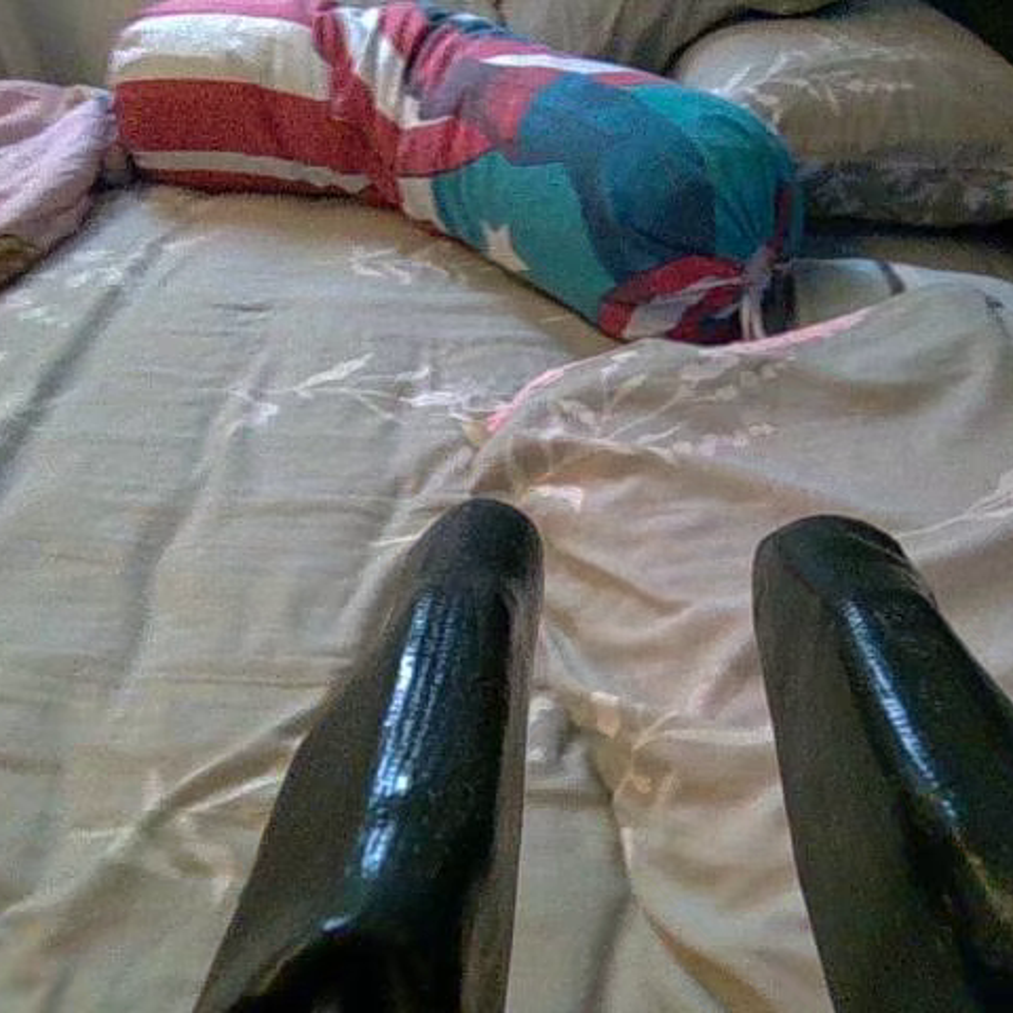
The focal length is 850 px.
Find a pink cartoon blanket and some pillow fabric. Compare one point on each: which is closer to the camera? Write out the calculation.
Pink cartoon blanket: pixel (5, 157), depth ~ 90.7 cm
Pillow fabric: pixel (615, 184), depth ~ 63.8 cm
Depths: 63.8 < 90.7
Answer: pillow fabric
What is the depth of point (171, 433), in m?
0.63
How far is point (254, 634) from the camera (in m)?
0.49
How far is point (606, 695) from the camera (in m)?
0.39
